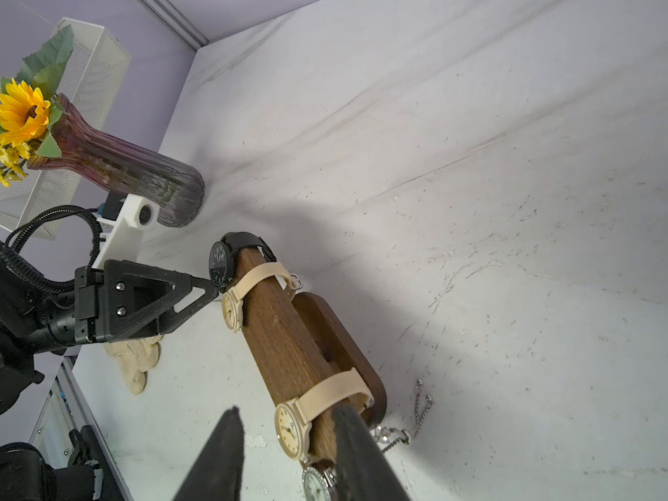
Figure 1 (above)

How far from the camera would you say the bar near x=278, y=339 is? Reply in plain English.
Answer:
The range from the camera to the bar near x=278, y=339 is 0.235m.
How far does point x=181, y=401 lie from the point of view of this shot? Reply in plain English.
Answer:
In this image, the depth of point x=181, y=401 is roughly 0.391m.
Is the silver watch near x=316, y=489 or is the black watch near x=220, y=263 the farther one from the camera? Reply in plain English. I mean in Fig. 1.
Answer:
In terms of distance to the camera, between the silver watch near x=316, y=489 and the black watch near x=220, y=263 the larger belongs to the black watch.
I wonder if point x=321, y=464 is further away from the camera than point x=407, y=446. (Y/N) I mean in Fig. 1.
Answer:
N
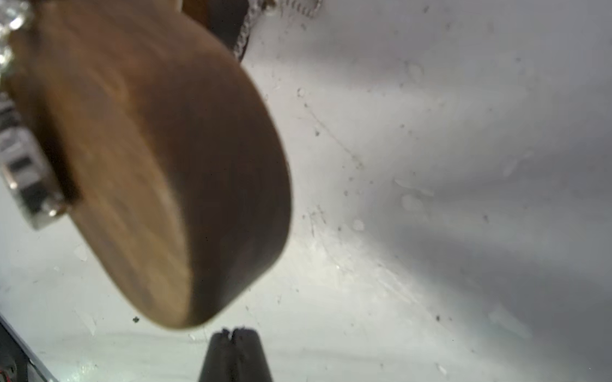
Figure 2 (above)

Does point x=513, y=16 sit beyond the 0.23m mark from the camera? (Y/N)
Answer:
N
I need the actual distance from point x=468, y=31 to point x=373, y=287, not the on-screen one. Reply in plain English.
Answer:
From point x=468, y=31 to point x=373, y=287 it is 0.077m.
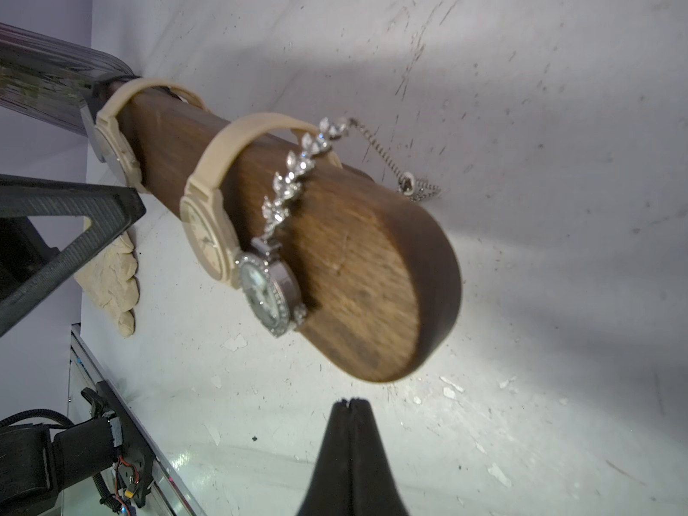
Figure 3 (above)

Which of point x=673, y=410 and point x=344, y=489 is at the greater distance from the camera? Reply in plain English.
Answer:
Of the pair point x=673, y=410 and point x=344, y=489, the one farther out is point x=673, y=410.
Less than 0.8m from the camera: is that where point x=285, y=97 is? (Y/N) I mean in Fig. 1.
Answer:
Y
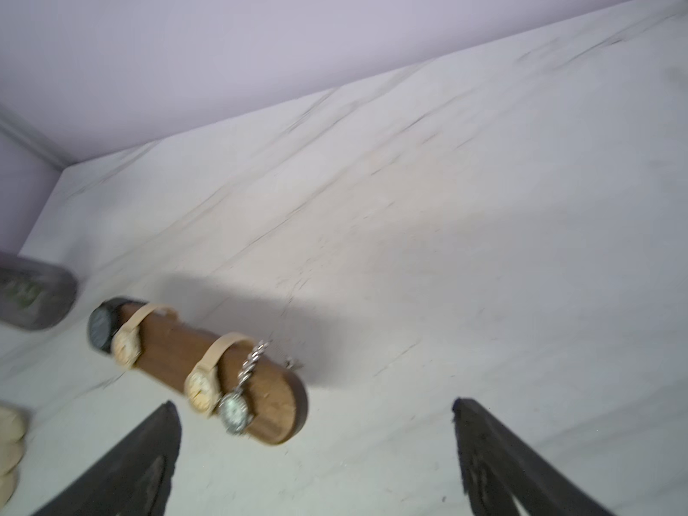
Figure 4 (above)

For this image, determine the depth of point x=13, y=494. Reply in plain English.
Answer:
The z-distance from the camera to point x=13, y=494 is 0.319m.
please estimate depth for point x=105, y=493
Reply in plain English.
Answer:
In camera coordinates, point x=105, y=493 has a depth of 0.059m.
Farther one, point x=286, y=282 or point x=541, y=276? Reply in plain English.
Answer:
Out of point x=286, y=282 and point x=541, y=276, the one further from the camera is point x=286, y=282.
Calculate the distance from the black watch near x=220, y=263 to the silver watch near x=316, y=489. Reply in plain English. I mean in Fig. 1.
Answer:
The distance of the black watch near x=220, y=263 from the silver watch near x=316, y=489 is about 0.177m.
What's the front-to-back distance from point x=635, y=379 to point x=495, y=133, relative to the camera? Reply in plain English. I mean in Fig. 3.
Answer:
Along the viewing axis, point x=495, y=133 lies beyond point x=635, y=379 by 0.025m.
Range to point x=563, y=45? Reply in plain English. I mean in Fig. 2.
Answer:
The camera sees point x=563, y=45 at a depth of 0.095m.
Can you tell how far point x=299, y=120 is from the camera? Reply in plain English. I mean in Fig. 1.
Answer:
The camera depth at point x=299, y=120 is 0.421m.
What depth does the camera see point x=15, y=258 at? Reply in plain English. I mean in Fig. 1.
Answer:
Point x=15, y=258 appears at a camera distance of 0.243m.
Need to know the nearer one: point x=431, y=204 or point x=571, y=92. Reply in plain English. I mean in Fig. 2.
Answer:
When point x=431, y=204 and point x=571, y=92 are compared by distance to the camera, the closer is point x=571, y=92.
